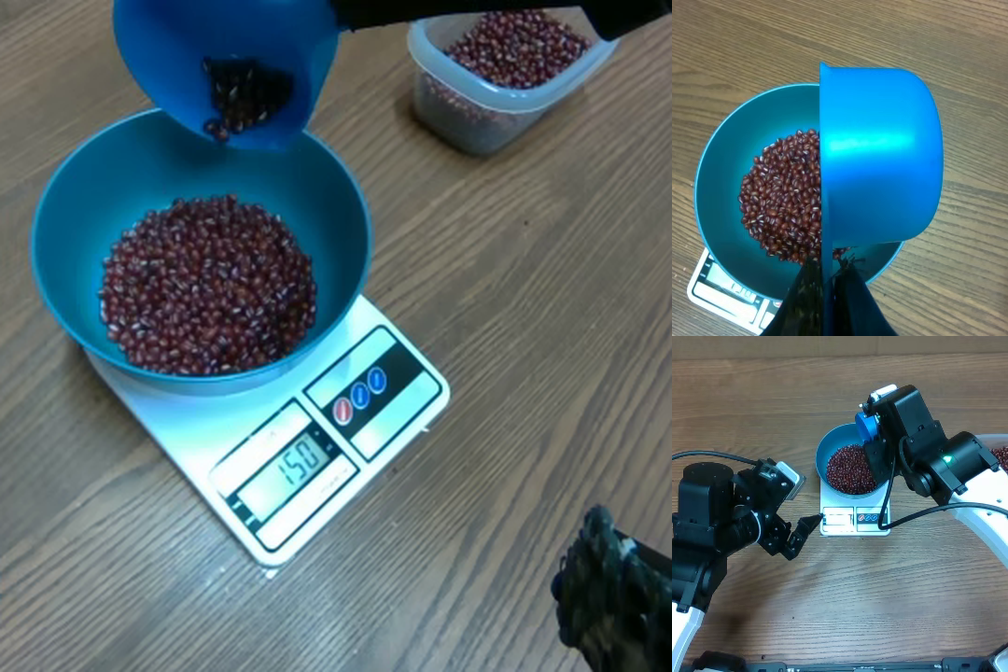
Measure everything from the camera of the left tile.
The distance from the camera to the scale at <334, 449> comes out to 13.5 inches.
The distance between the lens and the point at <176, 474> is 13.4 inches.
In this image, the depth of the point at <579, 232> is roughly 18.1 inches.
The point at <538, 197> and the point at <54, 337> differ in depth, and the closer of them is the point at <54, 337>.
